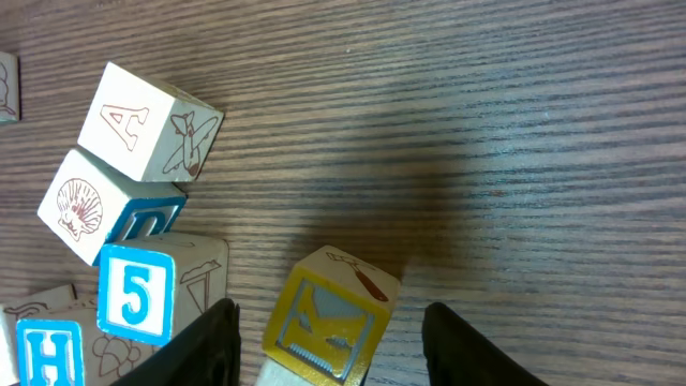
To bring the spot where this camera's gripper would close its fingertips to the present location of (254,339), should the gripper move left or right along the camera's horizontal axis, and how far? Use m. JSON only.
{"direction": "left", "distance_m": 0.033}

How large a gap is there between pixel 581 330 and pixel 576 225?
0.108 feet

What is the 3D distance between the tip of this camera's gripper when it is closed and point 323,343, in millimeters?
8

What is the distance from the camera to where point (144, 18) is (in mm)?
146

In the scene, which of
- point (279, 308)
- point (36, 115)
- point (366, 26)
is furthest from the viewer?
point (36, 115)

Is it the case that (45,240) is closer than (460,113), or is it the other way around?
(460,113)

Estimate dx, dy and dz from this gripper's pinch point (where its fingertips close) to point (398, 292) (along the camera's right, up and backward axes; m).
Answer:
(0.019, 0.002, -0.018)

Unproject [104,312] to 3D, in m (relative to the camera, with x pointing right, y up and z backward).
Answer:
(-0.079, -0.041, -0.116)

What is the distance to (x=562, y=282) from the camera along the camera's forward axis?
0.356 feet

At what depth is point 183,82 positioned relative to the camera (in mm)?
142

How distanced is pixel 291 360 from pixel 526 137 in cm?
9.8

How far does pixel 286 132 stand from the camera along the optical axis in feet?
0.429

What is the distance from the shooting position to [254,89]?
13.4 centimetres

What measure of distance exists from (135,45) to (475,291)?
0.166 metres

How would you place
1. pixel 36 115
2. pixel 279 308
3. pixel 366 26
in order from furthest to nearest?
1. pixel 36 115
2. pixel 366 26
3. pixel 279 308

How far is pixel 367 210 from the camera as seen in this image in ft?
0.406

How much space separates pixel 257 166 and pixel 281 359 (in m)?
0.069

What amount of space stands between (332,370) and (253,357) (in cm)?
5.6

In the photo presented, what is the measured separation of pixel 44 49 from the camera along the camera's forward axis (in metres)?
0.160

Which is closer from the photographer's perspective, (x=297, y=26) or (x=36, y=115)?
(x=297, y=26)

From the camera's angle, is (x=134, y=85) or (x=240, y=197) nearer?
(x=134, y=85)

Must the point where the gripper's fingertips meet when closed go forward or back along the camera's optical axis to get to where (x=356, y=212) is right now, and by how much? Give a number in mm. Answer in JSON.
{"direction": "forward", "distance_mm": 30}

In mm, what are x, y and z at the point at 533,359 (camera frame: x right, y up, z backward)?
(62, -54, -111)

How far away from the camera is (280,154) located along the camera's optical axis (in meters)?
0.132

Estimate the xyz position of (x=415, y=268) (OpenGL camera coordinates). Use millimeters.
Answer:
(26, -27, -120)

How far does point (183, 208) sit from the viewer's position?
0.467 ft

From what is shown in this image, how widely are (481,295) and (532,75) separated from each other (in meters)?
0.073
